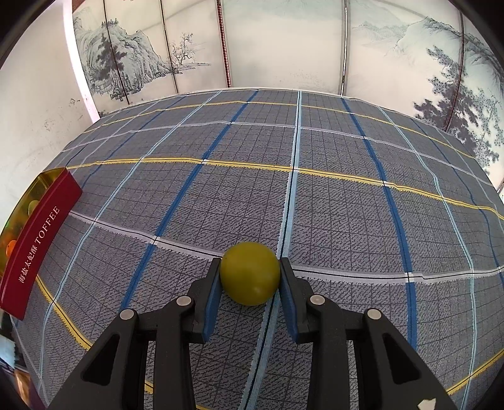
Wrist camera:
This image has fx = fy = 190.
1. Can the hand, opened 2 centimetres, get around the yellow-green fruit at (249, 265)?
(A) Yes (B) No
B
